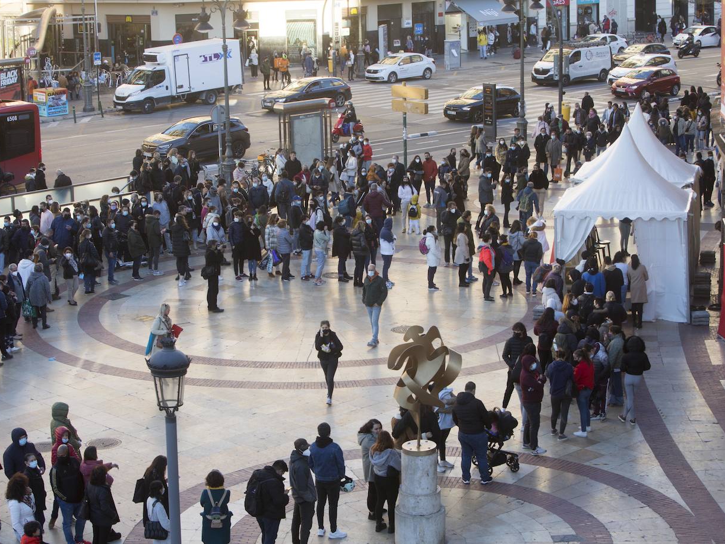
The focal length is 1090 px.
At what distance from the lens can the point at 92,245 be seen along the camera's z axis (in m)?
22.9

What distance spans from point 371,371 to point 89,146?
25111 mm

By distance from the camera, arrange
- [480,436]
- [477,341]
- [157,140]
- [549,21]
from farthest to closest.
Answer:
[549,21]
[157,140]
[477,341]
[480,436]

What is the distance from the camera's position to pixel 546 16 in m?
74.5

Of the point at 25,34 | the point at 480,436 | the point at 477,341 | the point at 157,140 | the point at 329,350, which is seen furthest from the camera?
the point at 25,34

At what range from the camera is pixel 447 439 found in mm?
15842

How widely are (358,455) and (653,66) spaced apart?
3798cm

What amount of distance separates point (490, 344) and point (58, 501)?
908 cm

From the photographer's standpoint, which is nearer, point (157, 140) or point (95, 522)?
point (95, 522)

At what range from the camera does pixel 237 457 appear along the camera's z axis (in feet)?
50.5

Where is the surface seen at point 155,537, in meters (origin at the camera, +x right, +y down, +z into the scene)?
(-2.29, 2.93, 12.11)

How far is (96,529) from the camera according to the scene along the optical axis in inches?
504

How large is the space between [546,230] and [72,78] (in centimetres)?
3307

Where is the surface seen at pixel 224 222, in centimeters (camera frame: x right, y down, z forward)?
(-330, -118, 2614)

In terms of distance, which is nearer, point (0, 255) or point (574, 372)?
point (574, 372)

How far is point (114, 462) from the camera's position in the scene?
49.4 ft

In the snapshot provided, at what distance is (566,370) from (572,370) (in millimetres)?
145

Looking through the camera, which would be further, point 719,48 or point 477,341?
point 719,48

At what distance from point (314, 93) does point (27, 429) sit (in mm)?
32555

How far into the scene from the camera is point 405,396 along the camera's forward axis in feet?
42.8

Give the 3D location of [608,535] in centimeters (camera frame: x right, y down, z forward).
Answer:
(292, 313, 1297)

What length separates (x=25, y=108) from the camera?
111 ft

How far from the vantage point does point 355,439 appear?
1586 cm
